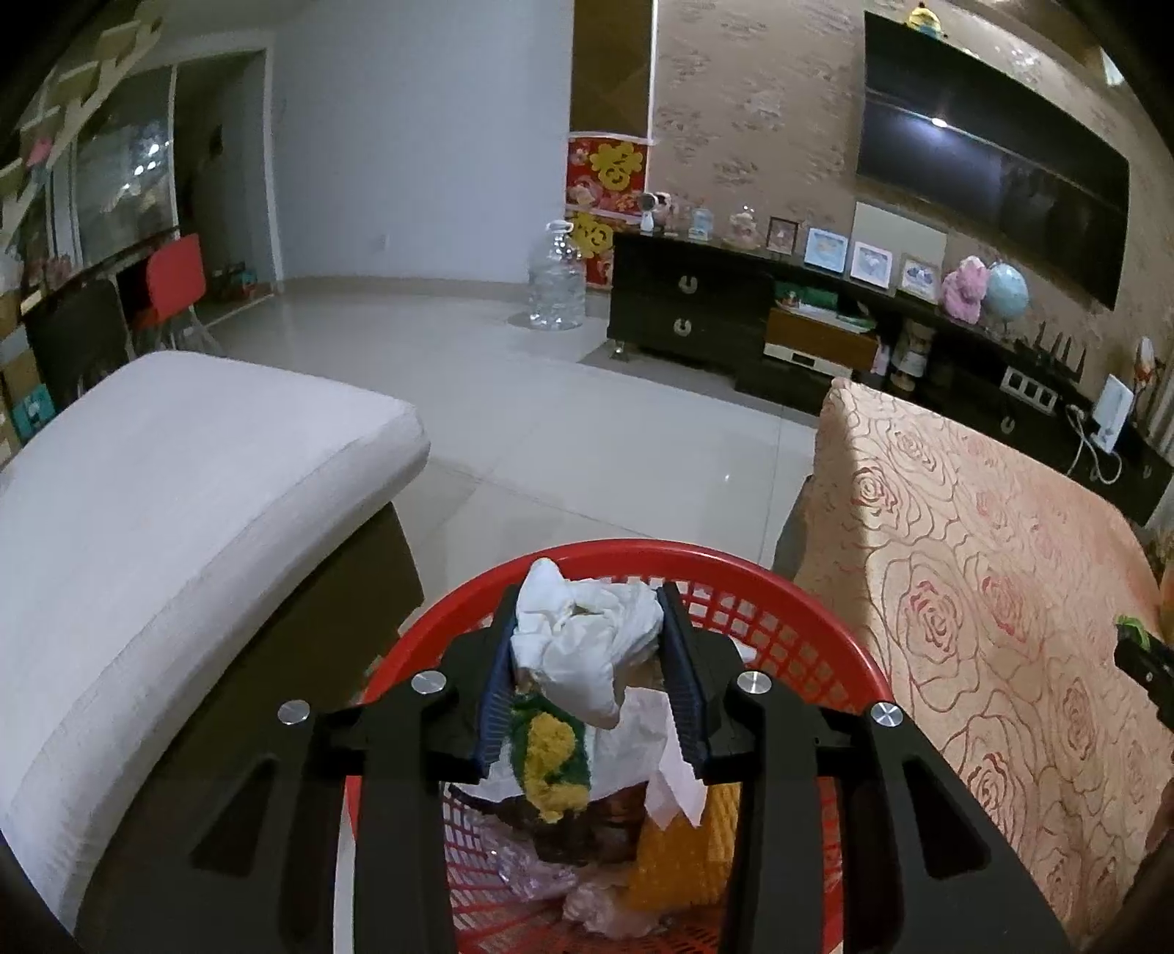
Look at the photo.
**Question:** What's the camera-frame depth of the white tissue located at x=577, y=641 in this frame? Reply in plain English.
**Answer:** It's about 0.099 m away.

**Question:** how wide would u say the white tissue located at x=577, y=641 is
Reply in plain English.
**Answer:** 0.032 m, roughly.

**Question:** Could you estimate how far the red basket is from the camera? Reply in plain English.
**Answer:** Maybe 0.184 m.

